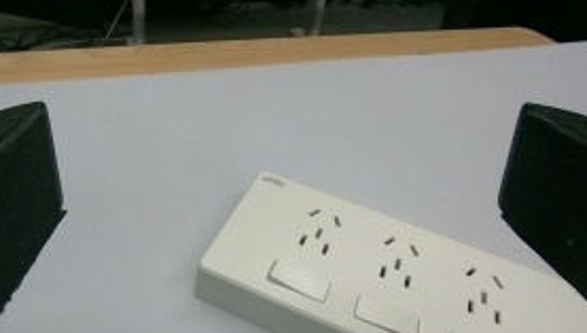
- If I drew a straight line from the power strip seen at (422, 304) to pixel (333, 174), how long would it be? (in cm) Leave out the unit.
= 13.2
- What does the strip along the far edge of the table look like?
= It is a light tan colour, like pale wood.
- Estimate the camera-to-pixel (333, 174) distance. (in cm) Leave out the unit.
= 35.1
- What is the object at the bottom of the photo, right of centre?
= A white power strip
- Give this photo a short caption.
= White power strip between dark gripper fingers
